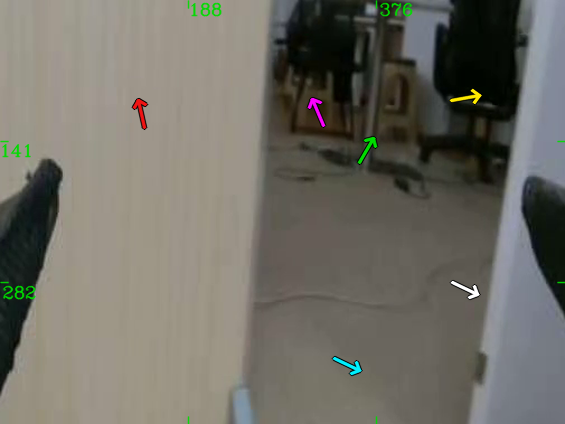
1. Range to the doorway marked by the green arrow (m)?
3.37
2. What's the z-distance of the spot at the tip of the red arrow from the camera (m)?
0.79
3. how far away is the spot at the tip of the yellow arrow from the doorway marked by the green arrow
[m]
0.81
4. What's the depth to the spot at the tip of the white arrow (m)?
1.86
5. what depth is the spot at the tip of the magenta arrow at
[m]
4.24
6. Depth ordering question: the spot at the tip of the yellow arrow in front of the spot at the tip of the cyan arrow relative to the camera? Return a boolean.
false
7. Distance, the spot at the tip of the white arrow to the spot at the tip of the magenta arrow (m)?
2.56
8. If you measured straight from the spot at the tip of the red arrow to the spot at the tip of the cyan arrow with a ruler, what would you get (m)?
0.77
